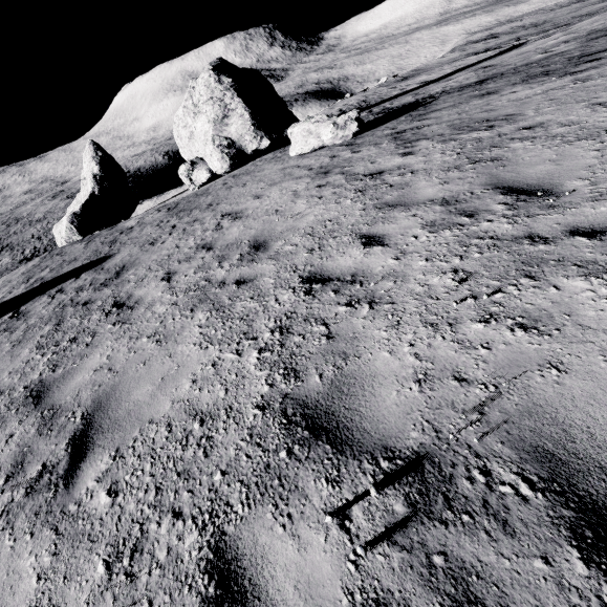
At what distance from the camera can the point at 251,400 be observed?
9.62 ft

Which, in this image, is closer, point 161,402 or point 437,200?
point 161,402

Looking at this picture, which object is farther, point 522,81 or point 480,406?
point 522,81

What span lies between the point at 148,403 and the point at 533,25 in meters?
71.5

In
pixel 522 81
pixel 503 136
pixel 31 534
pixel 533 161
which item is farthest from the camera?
pixel 522 81

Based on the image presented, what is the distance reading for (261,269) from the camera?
17.2 ft

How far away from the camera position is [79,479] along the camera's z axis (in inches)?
113

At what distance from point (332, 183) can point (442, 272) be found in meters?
5.07

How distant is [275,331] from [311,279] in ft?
3.39

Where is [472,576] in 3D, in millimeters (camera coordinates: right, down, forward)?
(780, 1260, 1515)

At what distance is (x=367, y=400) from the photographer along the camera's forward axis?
2.51 meters

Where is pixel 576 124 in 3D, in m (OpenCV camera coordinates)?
(4.36, -2.86, 5.51)

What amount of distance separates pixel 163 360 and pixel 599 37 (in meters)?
16.7

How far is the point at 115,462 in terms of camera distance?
9.47 feet

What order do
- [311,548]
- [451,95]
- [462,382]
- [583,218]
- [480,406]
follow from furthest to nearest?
[451,95], [583,218], [462,382], [480,406], [311,548]

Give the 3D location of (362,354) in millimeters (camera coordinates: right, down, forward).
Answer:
(513, 452, 2926)

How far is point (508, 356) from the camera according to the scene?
2.39 m

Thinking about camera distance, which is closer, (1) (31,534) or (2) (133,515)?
(2) (133,515)

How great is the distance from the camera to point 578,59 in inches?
379

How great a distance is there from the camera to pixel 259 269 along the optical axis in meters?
5.27

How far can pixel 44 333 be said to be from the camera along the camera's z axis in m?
6.38

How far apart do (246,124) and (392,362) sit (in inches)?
798

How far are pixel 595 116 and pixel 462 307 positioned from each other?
506 centimetres
